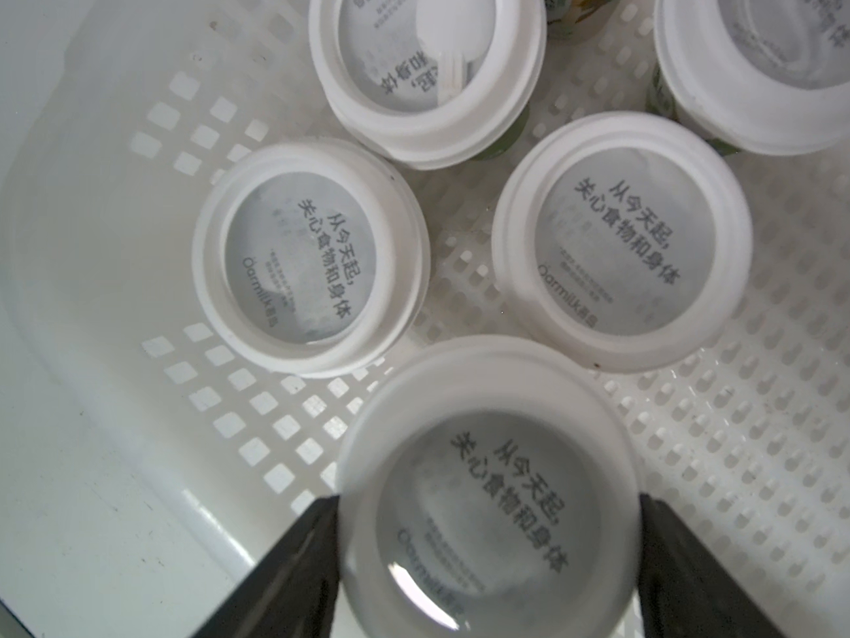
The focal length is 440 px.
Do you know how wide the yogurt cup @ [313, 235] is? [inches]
2.8 in
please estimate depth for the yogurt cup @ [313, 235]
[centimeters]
13.8 cm
